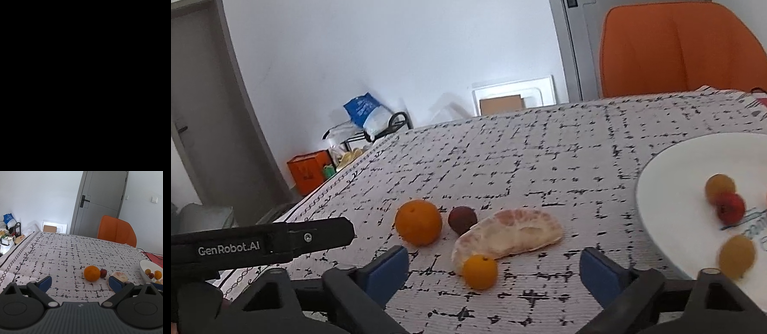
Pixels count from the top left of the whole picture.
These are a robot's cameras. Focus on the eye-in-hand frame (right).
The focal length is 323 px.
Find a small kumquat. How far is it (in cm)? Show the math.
Pixel: (480, 271)
Opposite edges: (459, 273), (498, 273)
Span in pixels = 498 − 459 = 39 px
True span ≈ 2.6 cm
Distance from the camera = focal length × true span ÷ span in pixels = 323 × 2.6 ÷ 39 = 21.5 cm
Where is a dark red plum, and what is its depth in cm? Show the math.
Pixel: (461, 219)
Opposite edges: (450, 227), (473, 208)
Span in pixels = √((473 − 450)² + (227 − 208)²) = 30 px
True span ≈ 2.5 cm
Distance from the camera = focal length × true span ÷ span in pixels = 323 × 2.5 ÷ 30 = 26.9 cm
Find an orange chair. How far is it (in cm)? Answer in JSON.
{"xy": [684, 49], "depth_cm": 65.6}
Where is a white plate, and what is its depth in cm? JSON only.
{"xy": [678, 170], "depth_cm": 23.3}
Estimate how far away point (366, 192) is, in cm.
40.7
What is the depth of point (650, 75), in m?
0.656
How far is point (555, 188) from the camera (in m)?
0.304
